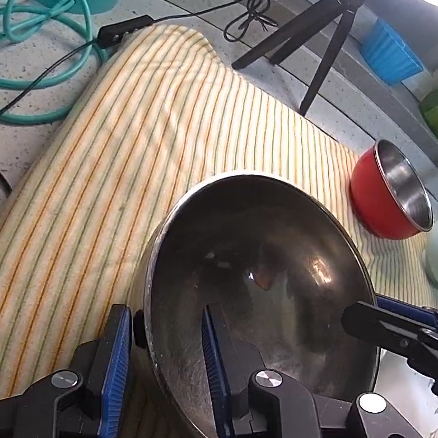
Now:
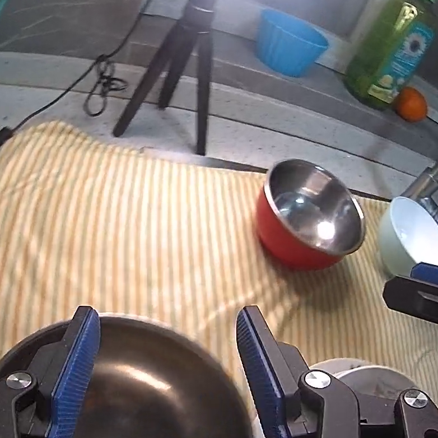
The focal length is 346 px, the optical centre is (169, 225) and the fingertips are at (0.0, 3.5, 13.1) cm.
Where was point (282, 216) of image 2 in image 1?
[386, 179]
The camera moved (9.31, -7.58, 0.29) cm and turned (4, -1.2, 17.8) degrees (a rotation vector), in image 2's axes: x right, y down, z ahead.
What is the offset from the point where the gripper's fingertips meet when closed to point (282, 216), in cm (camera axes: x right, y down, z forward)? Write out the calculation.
Same point in image 1: (386, 179)
Lens distortion: too large to triangulate
Depth ≈ 26.2 cm
Right of the camera ≈ 8.9 cm
Down from the camera ≈ -0.7 cm
From the fingertips = (right, down, depth) - fingertips = (8.9, -0.7, 26.2) - (0.0, 3.5, 13.1) = (8.9, -4.2, 13.1) cm
Would closing now pinch that exact spot? no
